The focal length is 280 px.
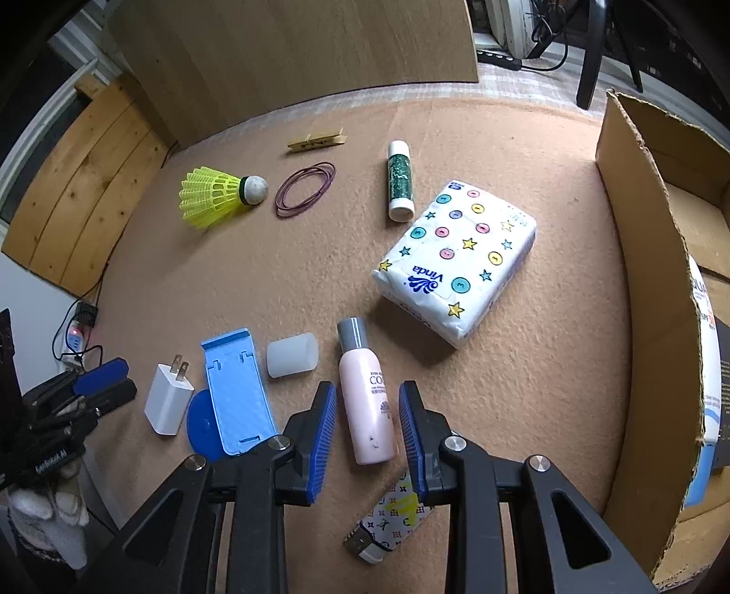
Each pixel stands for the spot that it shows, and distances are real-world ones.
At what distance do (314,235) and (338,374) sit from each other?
99 millimetres

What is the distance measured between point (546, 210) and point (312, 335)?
6.33 inches

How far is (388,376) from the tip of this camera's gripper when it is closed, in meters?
0.017

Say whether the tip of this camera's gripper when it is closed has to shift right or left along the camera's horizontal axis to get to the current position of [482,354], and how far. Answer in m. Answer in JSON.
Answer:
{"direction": "right", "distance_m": 0.056}

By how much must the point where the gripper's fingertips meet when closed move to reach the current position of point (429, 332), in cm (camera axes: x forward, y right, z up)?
(1.3, 3.1, 2.8)

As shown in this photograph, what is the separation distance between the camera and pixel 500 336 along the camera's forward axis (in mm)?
129

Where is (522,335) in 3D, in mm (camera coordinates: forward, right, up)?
(125, 78, -9)

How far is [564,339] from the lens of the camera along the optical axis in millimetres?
116

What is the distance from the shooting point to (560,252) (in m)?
0.129

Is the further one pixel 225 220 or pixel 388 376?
pixel 225 220

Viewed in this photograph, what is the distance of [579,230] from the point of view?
0.128 metres

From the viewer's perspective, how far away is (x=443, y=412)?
4.99 inches

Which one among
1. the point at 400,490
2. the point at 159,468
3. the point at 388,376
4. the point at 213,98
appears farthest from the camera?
the point at 213,98

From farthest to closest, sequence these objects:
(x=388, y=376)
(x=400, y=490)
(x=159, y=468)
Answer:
1. (x=159, y=468)
2. (x=388, y=376)
3. (x=400, y=490)

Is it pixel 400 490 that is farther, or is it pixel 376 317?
pixel 376 317

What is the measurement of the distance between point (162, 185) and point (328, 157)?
404 millimetres

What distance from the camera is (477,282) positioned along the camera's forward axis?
0.113 m

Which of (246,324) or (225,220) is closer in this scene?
(246,324)

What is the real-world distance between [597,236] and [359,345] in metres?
0.157

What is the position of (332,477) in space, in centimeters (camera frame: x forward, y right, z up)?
(13.3, -1.8, -8.6)

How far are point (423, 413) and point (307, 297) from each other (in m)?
0.109

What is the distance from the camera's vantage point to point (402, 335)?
0.146 m

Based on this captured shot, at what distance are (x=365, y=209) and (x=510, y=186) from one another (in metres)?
0.100

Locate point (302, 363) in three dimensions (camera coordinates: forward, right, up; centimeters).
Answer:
(14.8, -3.4, -2.5)

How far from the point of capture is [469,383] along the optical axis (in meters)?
0.127

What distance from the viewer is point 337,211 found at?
0.191 m

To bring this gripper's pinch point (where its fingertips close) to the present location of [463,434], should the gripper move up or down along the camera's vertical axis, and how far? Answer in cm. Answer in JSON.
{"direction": "down", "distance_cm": 1.9}
